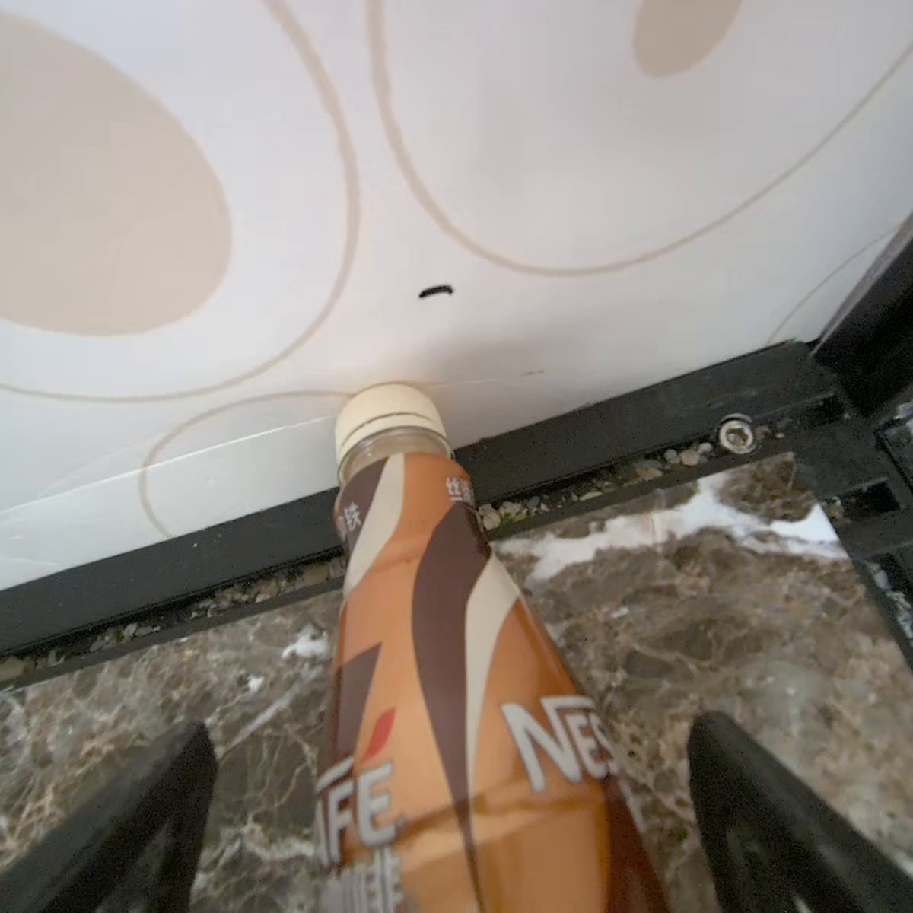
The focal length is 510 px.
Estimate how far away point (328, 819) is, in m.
0.080
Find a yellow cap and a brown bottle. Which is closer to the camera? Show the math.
Yellow cap: pixel (383, 407), depth ≈ 13.9 cm
Brown bottle: pixel (469, 800), depth ≈ 7.2 cm
Compare the depths: 7.2 < 13.9
Answer: brown bottle
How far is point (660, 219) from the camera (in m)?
0.118
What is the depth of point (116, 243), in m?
0.093
